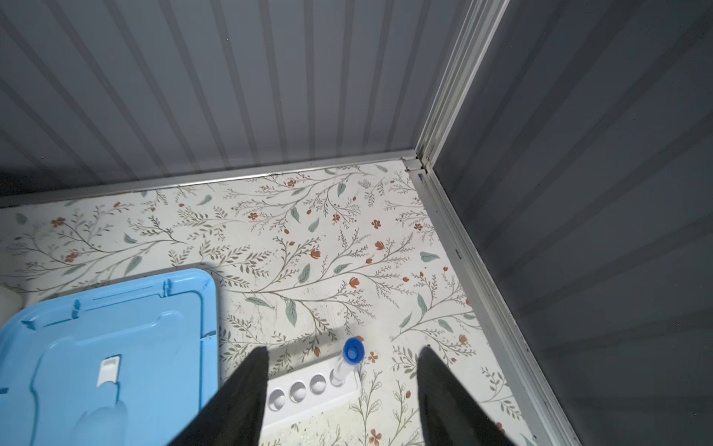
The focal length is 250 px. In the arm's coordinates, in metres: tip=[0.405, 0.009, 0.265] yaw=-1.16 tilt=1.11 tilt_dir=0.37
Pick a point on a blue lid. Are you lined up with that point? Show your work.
Blue lid: pixel (352, 352)
Spot straight below the gripper: (327, 397)
Error right in the picture ~ 0.015 m
Error up in the picture ~ 0.019 m
Picture right, in the arm's axes = (cos(yaw), sin(yaw)) = (cos(-1.16), sin(-1.16)) = (0.399, -0.917)
Picture up, in the arm's axes = (-sin(yaw), cos(yaw)) = (0.917, 0.399)
Move = error right * picture right + error up * picture up = 0.015 * (0.399, -0.917) + 0.019 * (0.917, 0.399) = (0.023, -0.006) m
Goal = tip + move = (0.405, 0.009) + (0.023, -0.006) = (0.428, 0.003) m
Distance to move = sqrt(0.023**2 + (-0.006)**2) = 0.024 m
Lined up (within 0.02 m)? 0.024 >= 0.02, so no
